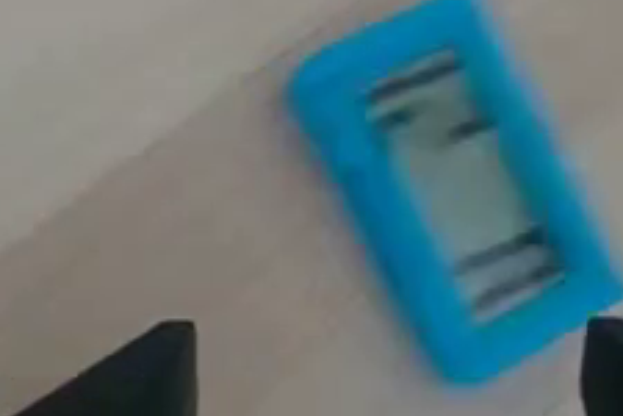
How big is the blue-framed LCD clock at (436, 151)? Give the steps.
True size ≈ 6.2 cm
Opposite edges: (375, 26), (534, 350)
Size in the image = √((534 − 375)² + (350 − 26)²) = 361 px
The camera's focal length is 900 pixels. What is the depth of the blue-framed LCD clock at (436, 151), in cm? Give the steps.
Depth = focal length × true size ÷ size in the image = 900 × 6.2 ÷ 361 = 15.5 cm
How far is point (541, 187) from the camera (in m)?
0.157
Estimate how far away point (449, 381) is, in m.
0.154
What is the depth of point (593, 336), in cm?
10.5
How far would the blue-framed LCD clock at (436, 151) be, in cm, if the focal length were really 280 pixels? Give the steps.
Depth = focal length × true size ÷ size in the image = 280 × 6.2 ÷ 361 = 4.8 cm
